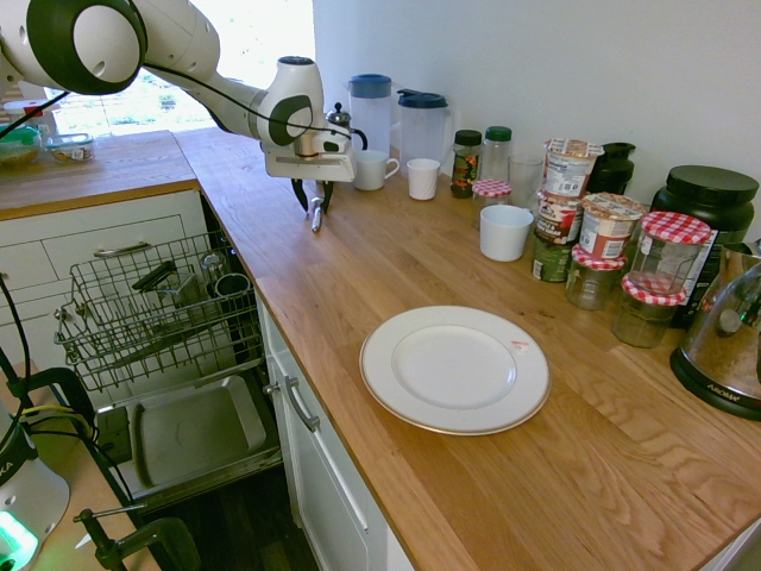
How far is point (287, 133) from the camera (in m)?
0.832
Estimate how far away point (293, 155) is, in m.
0.985
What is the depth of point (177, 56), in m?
0.604
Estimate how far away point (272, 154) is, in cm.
99.0
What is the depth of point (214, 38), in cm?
63.1
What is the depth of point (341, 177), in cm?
100.7
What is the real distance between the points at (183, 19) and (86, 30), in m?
0.171
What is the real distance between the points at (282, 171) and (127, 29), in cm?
54.8
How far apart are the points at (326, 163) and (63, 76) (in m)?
0.568
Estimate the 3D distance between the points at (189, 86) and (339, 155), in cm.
35.5
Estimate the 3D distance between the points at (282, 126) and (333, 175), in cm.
20.5
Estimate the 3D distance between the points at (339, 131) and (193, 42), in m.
0.397
